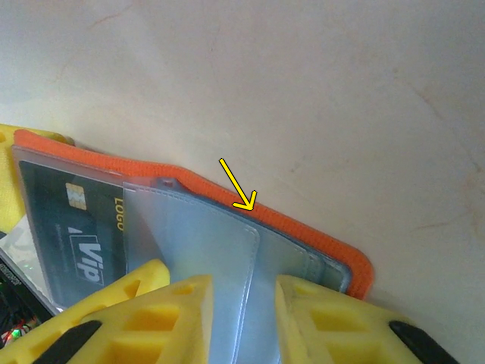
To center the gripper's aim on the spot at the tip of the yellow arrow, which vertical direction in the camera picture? Up.
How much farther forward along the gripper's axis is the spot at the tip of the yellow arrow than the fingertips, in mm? About 12 millimeters.
